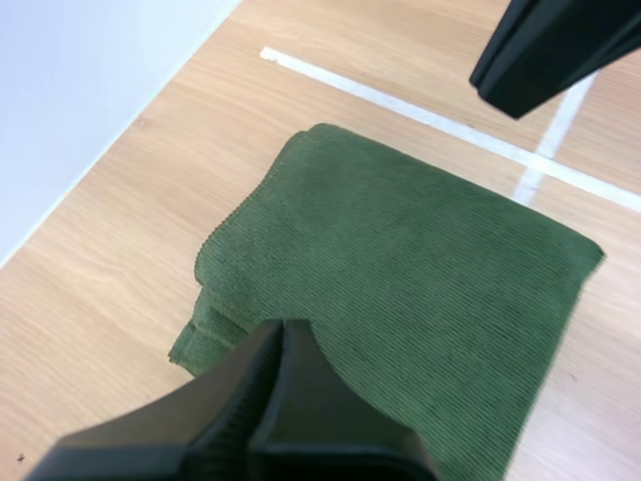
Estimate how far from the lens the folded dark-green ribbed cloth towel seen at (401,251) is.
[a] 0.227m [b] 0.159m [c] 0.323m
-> a
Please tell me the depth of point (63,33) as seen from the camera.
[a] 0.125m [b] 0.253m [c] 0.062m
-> b
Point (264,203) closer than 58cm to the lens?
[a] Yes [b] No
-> a
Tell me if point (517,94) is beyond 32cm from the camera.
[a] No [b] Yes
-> a
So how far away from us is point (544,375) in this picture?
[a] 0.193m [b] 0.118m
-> a
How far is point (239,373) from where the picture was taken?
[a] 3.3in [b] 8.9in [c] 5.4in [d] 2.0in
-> a
